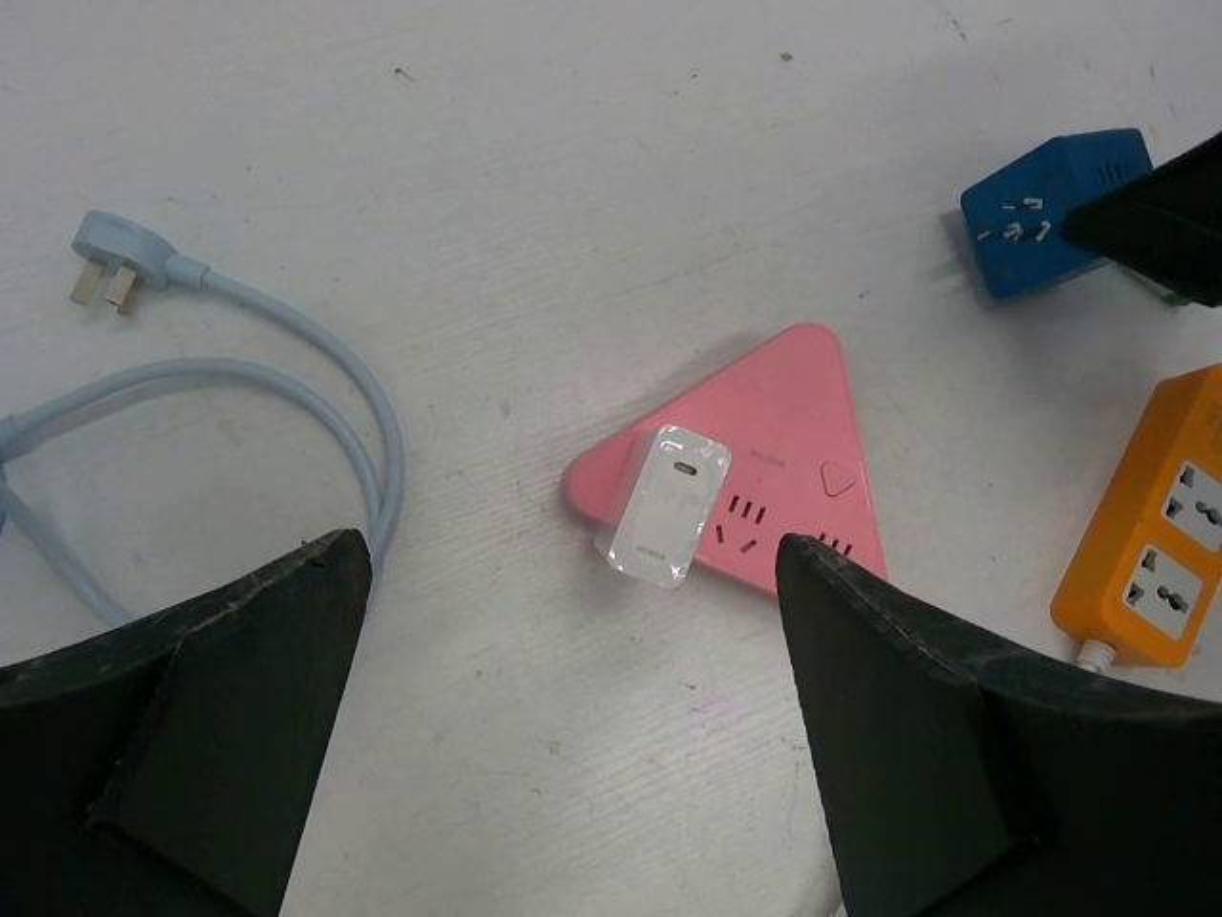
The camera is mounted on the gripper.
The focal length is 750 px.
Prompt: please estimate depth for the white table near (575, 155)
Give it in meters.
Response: around 0.38 meters

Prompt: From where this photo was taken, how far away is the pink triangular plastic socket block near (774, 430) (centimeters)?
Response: around 32 centimeters

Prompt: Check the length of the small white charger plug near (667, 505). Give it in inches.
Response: around 2 inches

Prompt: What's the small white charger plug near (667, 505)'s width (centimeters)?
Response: around 3 centimeters

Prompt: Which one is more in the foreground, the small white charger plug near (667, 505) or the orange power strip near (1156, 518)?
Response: the small white charger plug

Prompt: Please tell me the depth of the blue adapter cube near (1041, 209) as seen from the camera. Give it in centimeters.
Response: around 35 centimeters

